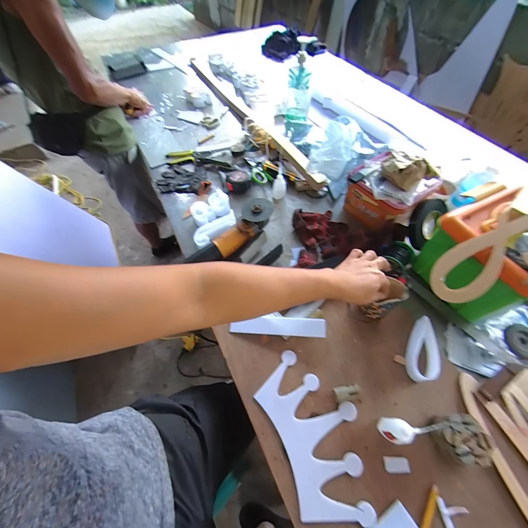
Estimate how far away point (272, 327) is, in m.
0.55
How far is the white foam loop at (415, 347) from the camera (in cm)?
51.7
